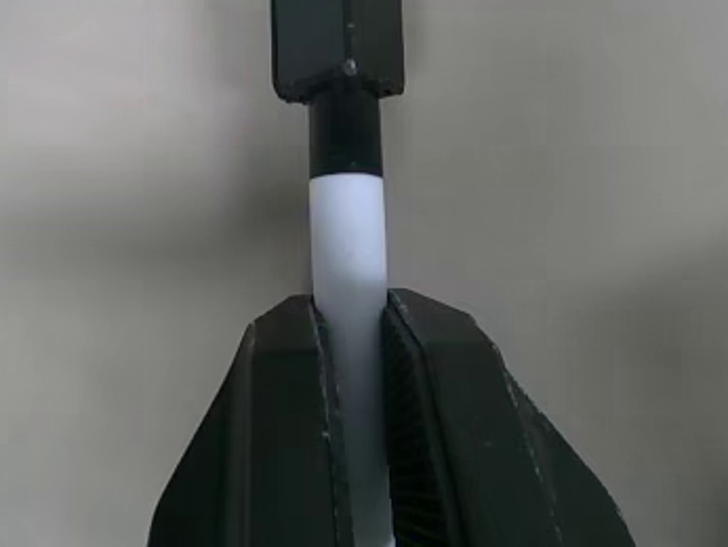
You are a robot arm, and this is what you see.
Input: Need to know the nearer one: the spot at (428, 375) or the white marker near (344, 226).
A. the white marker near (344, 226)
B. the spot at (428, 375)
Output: B
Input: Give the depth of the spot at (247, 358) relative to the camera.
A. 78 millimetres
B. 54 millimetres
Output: A
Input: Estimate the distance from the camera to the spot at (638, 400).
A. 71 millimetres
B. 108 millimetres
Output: B
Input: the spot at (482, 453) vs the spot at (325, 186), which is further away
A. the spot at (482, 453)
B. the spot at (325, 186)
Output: B
